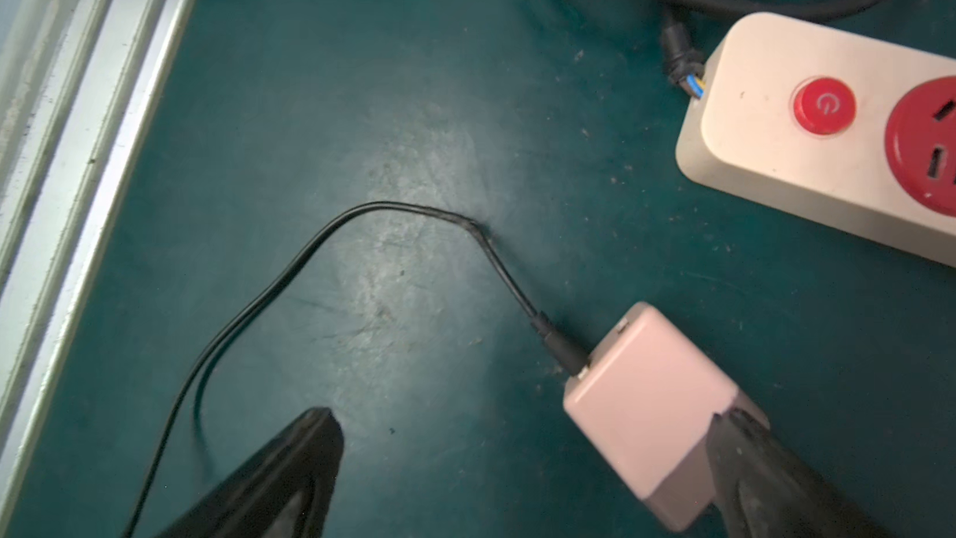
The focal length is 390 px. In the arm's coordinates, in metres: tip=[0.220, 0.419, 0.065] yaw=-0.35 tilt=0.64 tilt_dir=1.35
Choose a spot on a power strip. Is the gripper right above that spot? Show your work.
Power strip: at (891, 141)
Where the gripper would land: (527, 382)
Gap right in the picture ≈ 0.109 m
Gap up in the picture ≈ 0.074 m
Picture right, in the arm's axes = (cos(yaw), sin(yaw)) = (cos(-0.35), sin(-0.35)) = (0.939, -0.343)
Picture up, in the arm's axes = (-sin(yaw), cos(yaw)) = (0.343, 0.939)
Move = gap right × picture right + gap up × picture up = 0.109 × (0.939, -0.343) + 0.074 × (0.343, 0.939) = (0.128, 0.032) m
New position = tip + move = (0.220, 0.419) + (0.128, 0.032) = (0.348, 0.451) m
Distance to move = √(0.128² + 0.032²) = 0.132 m
Lined up (within 0.02 m)? 0.132 ≥ 0.02, so no
